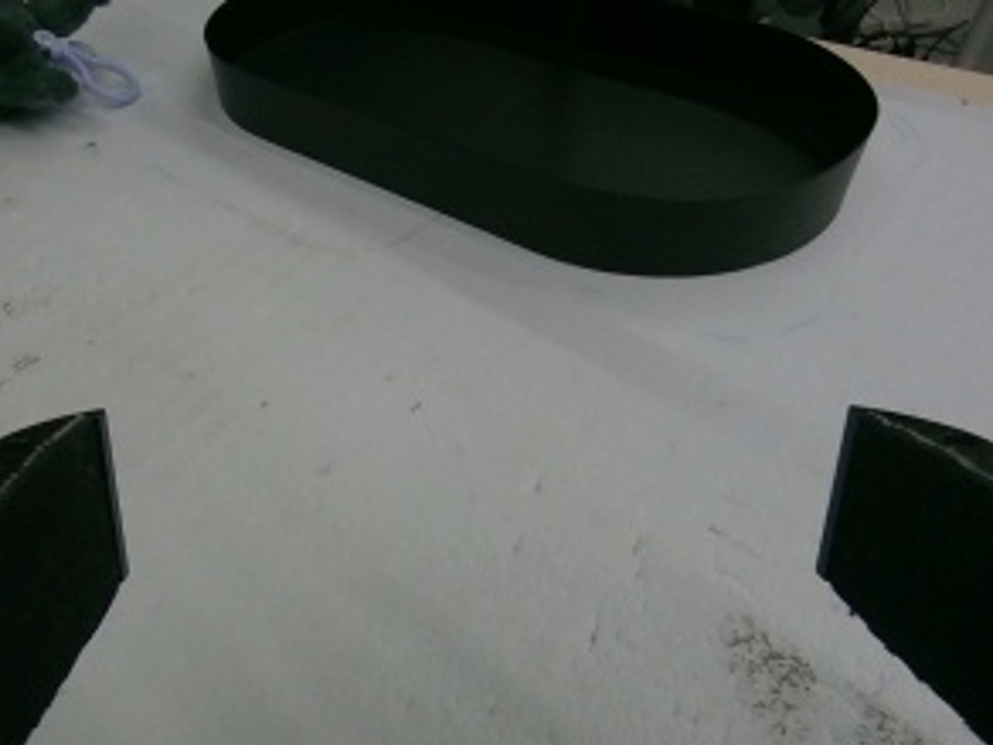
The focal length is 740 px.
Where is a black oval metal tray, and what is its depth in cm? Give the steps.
Position in the image: (634, 130)
Opposite edges: (266, 137), (865, 137)
Size in pixels = 865 - 266 = 599 px
True size ≈ 23.4 cm
Depth = focal length × true size / size in pixels = 740 × 23.4 / 599 = 28.9 cm
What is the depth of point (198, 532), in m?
0.19
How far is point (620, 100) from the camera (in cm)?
33.2
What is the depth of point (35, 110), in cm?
36.7
